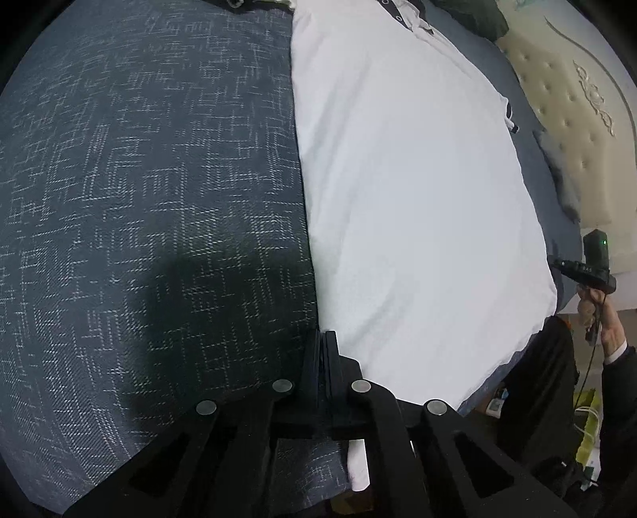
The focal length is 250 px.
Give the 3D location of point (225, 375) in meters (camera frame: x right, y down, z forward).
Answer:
(-0.045, 0.052, 0.107)

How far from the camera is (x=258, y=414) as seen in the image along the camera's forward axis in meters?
0.065

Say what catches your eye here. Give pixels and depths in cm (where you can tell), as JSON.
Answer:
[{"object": "white polo shirt", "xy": [410, 191], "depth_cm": 17.0}, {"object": "headboard", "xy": [577, 103]}]

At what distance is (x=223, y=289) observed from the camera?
0.369ft

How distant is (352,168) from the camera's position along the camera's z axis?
0.509 feet

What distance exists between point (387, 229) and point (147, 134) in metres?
0.161

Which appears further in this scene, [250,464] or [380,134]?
[380,134]

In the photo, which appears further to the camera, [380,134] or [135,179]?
[380,134]

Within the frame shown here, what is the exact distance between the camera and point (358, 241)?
15.0 cm

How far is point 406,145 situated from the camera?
178 millimetres

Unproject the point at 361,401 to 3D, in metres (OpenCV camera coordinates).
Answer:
(0.015, 0.044, 0.074)

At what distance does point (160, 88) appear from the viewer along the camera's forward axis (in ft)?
0.312

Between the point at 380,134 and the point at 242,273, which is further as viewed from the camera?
the point at 380,134

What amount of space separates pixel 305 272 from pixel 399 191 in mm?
96

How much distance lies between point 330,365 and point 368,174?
127 millimetres

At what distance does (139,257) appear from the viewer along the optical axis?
9.1cm

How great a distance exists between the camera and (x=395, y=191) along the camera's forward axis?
0.165 metres
